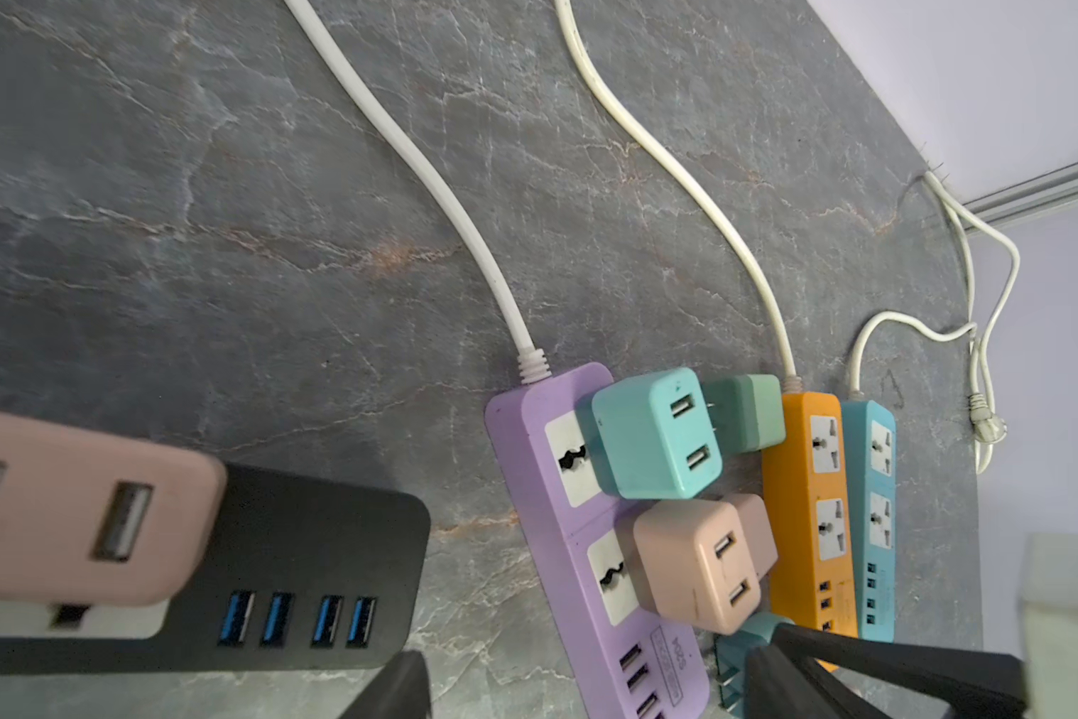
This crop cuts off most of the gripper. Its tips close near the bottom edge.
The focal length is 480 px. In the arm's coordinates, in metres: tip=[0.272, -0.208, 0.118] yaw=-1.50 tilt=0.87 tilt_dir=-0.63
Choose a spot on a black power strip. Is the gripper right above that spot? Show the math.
Black power strip: pixel (300, 592)
Going straight down, the gripper lands at: (397, 592)
Gap right in the image ≈ -0.036 m
Gap up in the image ≈ 0.009 m
Image right, in the arm's axes = (cos(yaw), sin(yaw)) = (cos(-1.50), sin(-1.50)) = (0.071, -0.997)
Image up, in the arm's axes = (-sin(yaw), cos(yaw)) = (0.997, 0.071)
Move = gap right · image right + gap up · image up = -0.036 · (0.071, -0.997) + 0.009 · (0.997, 0.071) = (0.006, 0.037) m
Target = tip + move = (0.272, -0.208) + (0.006, 0.037) = (0.278, -0.171) m
Distance to move = √(0.006² + 0.037²) = 0.037 m
Lined up (within 0.02 m)? 0.037 ≥ 0.02, so no
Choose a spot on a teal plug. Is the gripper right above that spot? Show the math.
Teal plug: pixel (741, 396)
Going straight down, the gripper lands at: (397, 592)
Gap right in the image ≈ 0.172 m
Gap up in the image ≈ 0.081 m
Image right, in the arm's axes = (cos(yaw), sin(yaw)) = (cos(-1.50), sin(-1.50)) = (0.071, -0.997)
Image up, in the arm's axes = (-sin(yaw), cos(yaw)) = (0.997, 0.071)
Move = gap right · image right + gap up · image up = 0.172 · (0.071, -0.997) + 0.081 · (0.997, 0.071) = (0.093, -0.166) m
Target = tip + move = (0.272, -0.208) + (0.093, -0.166) = (0.365, -0.374) m
Distance to move = √(0.093² + (-0.166)²) = 0.190 m
Lined up (within 0.02 m)? 0.190 ≥ 0.02, so no
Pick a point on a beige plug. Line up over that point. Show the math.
Beige plug: pixel (703, 592)
Going straight down, the gripper lands at: (397, 592)
Gap right in the image ≈ 0.083 m
Gap up in the image ≈ 0.001 m
Image right, in the arm's axes = (cos(yaw), sin(yaw)) = (cos(-1.50), sin(-1.50)) = (0.071, -0.997)
Image up, in the arm's axes = (-sin(yaw), cos(yaw)) = (0.997, 0.071)
Move = gap right · image right + gap up · image up = 0.083 · (0.071, -0.997) + 0.001 · (0.997, 0.071) = (0.007, -0.083) m
Target = tip + move = (0.272, -0.208) + (0.007, -0.083) = (0.279, -0.291) m
Distance to move = √(0.007² + (-0.083)²) = 0.083 m
Lined up already (within 0.02 m)? 0.083 ≥ 0.02, so no
